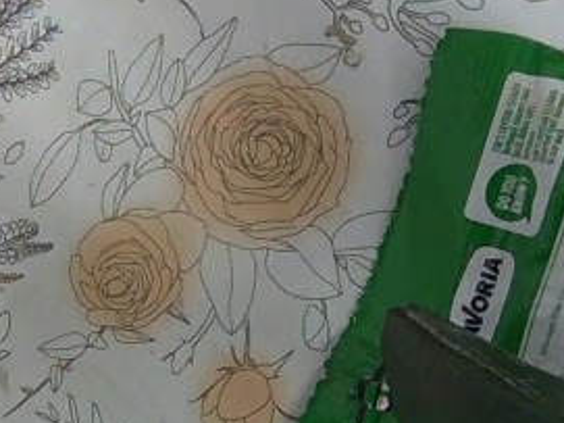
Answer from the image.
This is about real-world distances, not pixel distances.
Question: Pixel [315, 409] and pixel [446, 401]: distance?
Answer: 5.6 cm

Question: Let me know how far beyond pixel [446, 401] pixel [517, 351] sits along the viewing direction.
Answer: 3.1 cm

Question: Give the 3D distance separating pixel [202, 328] and pixel [331, 263].
Answer: 3.2 cm

Question: How far off is pixel [202, 328] from whoever took this picture?
Answer: 18.2 cm

Question: Guess how far pixel [225, 344] is from the lens.
Answer: 18.1 cm

